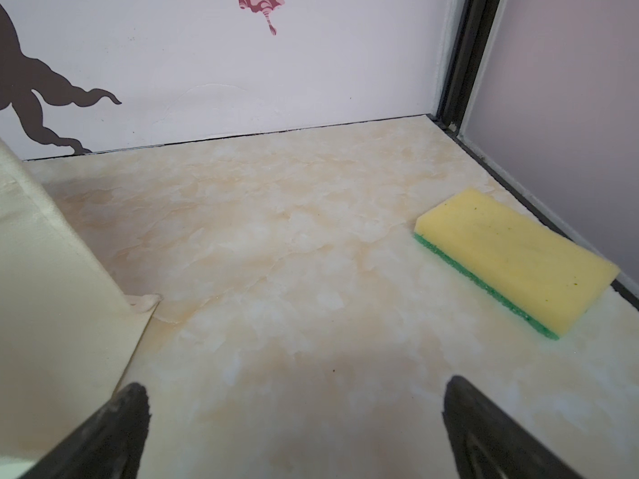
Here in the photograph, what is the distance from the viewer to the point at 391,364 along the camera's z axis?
0.657 ft

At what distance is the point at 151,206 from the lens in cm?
30.8

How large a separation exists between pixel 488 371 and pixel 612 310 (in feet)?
0.356

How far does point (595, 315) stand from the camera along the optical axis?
0.227 meters

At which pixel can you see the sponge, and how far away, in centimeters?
(515, 262), 23.6 centimeters

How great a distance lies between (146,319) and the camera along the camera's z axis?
0.214 metres

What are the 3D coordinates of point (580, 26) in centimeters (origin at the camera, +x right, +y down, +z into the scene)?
(25.6, -19.6, 31.2)

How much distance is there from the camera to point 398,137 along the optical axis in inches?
15.98

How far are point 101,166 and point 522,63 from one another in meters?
0.533

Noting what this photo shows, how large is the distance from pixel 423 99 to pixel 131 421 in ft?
1.720

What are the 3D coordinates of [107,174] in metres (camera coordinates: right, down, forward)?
(-0.261, -0.074, 0.349)

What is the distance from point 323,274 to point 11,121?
0.479 m

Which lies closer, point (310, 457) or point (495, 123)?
point (310, 457)

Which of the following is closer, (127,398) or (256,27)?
(127,398)

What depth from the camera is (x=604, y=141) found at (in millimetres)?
308

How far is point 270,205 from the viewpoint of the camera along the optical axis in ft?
1.019

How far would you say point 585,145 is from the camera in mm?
325

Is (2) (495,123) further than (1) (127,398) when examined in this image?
Yes
